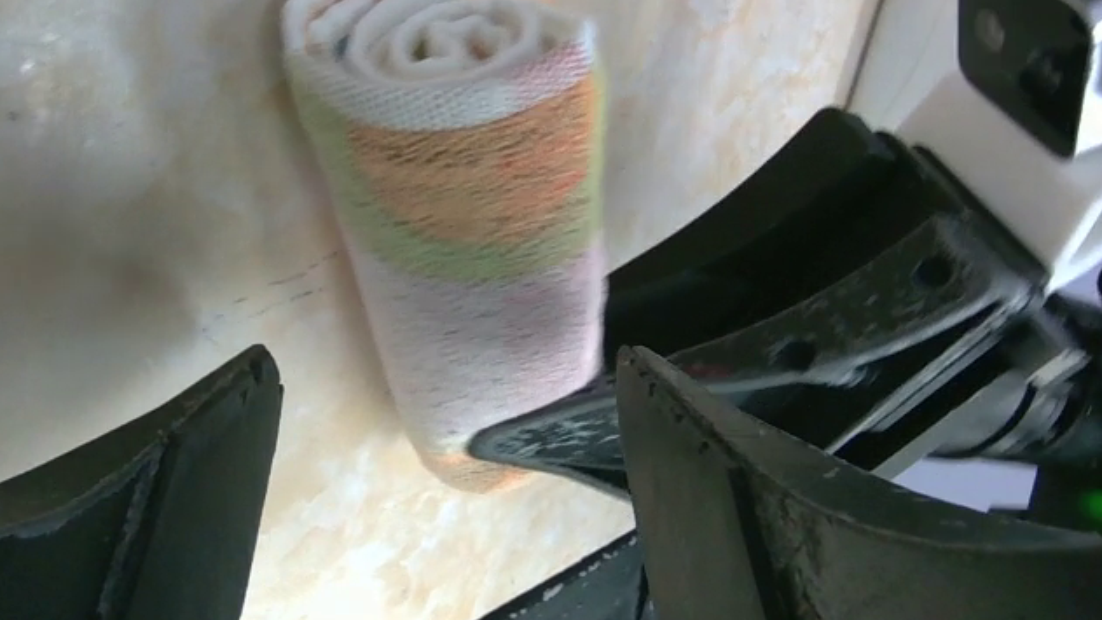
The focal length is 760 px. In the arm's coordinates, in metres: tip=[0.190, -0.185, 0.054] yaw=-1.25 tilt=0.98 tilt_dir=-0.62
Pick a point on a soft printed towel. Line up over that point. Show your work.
Soft printed towel: pixel (446, 77)
Going straight down, the gripper lands at: (299, 305)
Error right in the picture: about 0.008 m
Error up in the picture: about 0.054 m
Picture right, in the arm's axes = (cos(yaw), sin(yaw)) = (cos(-1.25), sin(-1.25)) = (0.315, -0.949)
Picture up, in the arm's axes = (-sin(yaw), cos(yaw)) = (0.949, 0.315)
Move = error right * picture right + error up * picture up = 0.008 * (0.315, -0.949) + 0.054 * (0.949, 0.315) = (0.054, 0.009) m
New position = tip + move = (0.190, -0.185) + (0.054, 0.009) = (0.244, -0.176) m
Length of the move = sqrt(0.054^2 + 0.009^2) = 0.055 m
Lined up to begin with (within 0.02 m)? 0.055 >= 0.02, so no
